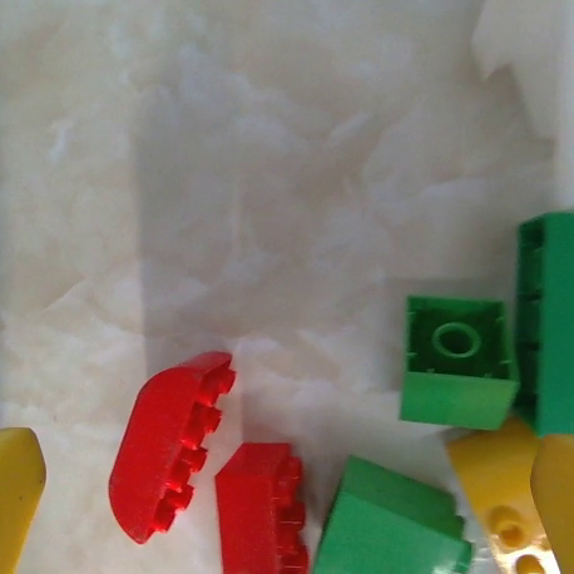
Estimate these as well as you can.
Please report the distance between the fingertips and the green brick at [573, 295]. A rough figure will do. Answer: 4 in
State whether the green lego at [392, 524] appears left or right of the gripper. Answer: right
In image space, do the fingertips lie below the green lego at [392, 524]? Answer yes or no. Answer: no
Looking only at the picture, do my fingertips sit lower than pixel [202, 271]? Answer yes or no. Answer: yes
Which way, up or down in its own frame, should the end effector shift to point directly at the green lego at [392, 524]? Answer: down
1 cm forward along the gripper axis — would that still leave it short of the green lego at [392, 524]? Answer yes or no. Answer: yes
